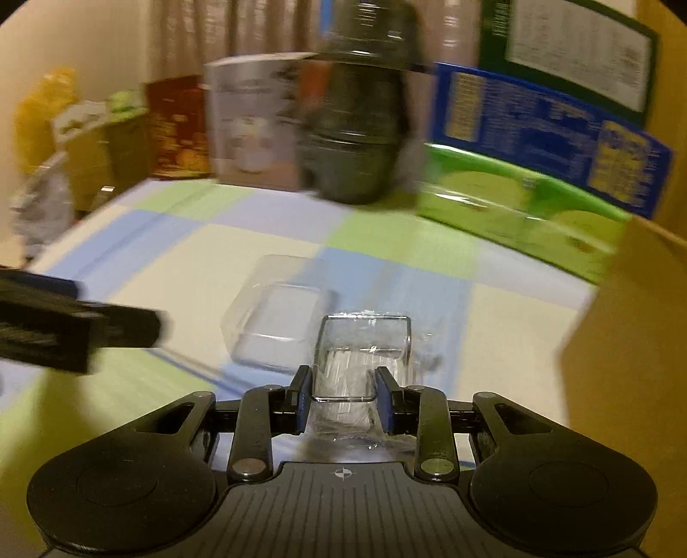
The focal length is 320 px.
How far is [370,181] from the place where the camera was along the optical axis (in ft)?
1.181

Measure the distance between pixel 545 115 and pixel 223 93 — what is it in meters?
0.379

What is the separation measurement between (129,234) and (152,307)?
0.508 feet

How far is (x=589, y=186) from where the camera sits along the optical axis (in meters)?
0.247

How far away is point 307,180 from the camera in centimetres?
40.7

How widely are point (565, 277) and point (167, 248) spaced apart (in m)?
0.432

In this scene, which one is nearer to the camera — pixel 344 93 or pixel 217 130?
pixel 344 93

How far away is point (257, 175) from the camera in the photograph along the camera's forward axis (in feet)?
1.319

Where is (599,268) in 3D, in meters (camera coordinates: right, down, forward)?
(0.288, -0.032, 0.275)

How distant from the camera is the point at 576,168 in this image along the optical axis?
0.245m

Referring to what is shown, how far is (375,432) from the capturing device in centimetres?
13.6

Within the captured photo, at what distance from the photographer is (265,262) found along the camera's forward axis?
11.19 inches

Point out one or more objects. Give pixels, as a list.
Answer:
- small clear plastic box (363, 356)

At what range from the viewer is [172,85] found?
1.085ft

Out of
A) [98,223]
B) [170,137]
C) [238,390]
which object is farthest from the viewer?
[170,137]

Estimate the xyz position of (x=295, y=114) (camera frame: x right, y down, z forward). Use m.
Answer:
(-0.057, -0.219, 0.339)

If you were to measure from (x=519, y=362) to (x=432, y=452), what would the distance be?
0.604ft

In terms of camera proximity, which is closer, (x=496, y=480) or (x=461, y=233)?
(x=496, y=480)
